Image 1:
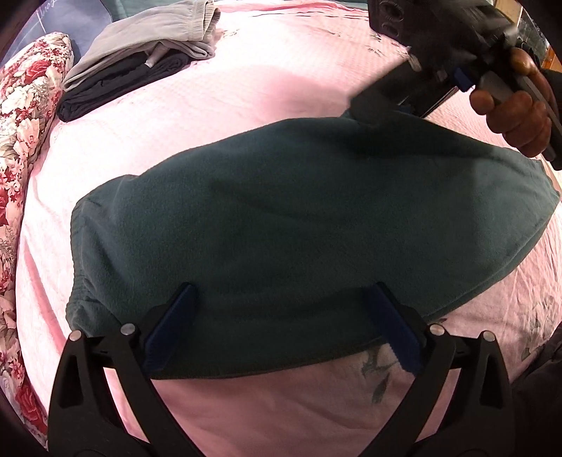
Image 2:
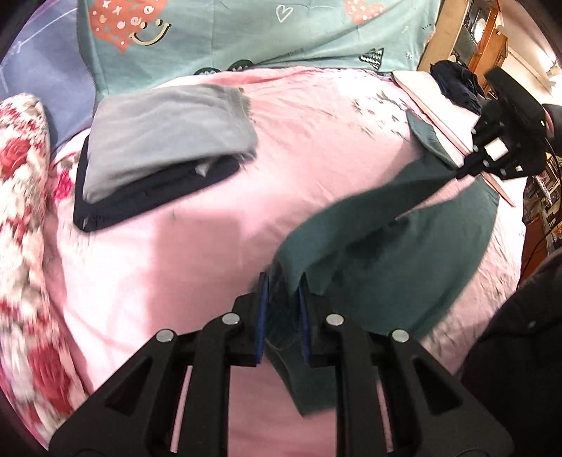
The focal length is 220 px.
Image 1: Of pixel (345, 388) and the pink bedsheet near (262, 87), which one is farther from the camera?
The pink bedsheet near (262, 87)
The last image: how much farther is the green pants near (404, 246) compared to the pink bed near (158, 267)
0.043m
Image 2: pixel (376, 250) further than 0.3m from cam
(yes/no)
No
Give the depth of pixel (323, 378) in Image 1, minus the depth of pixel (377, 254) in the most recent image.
-0.142m
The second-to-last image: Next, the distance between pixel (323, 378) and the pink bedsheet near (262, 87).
0.237m
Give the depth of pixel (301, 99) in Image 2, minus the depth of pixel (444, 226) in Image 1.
0.270m
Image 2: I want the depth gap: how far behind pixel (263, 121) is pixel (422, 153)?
0.063m
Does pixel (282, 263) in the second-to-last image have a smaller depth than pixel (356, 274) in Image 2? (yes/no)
Yes
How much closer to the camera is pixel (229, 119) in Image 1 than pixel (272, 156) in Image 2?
0.136m
